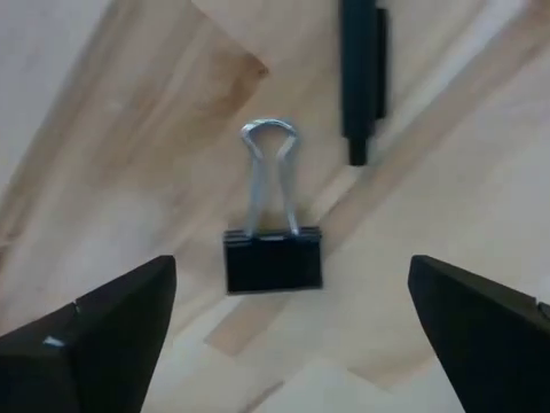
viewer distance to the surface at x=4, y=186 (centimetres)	12.0
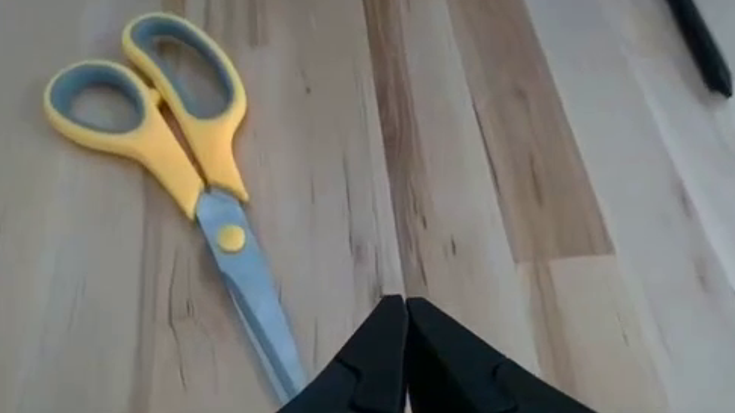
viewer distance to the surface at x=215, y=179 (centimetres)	18.8
